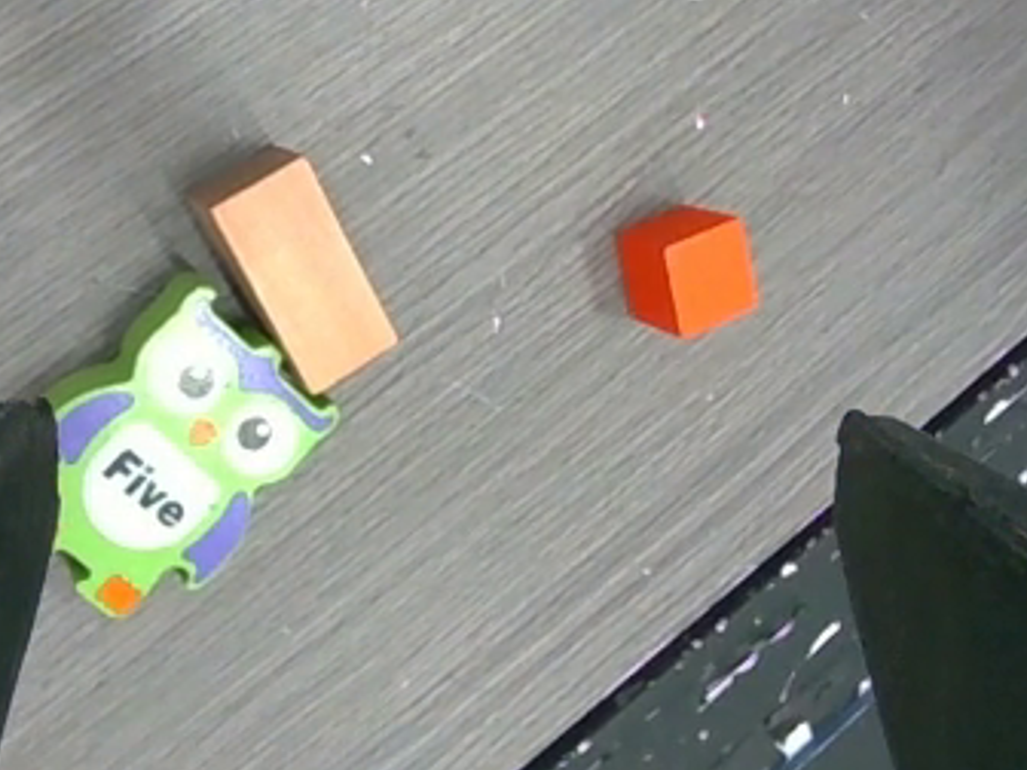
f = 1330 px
Input: Which way should the green owl slide to reach the nearer side edge of the photo, left or right?
Output: left
Input: Cropping steadily from the right border, which object starts losing pixels first: the green owl or the orange brick at (686, 252)?
Output: the orange brick
Input: Treating the image as a 2D array with row 0 at the bottom, is the orange brick at (686, 252) in a lower-numbered row than the green owl?
Output: no
Input: Which side of the photo is the orange brick at (686, 252) on, right or left?
Output: right
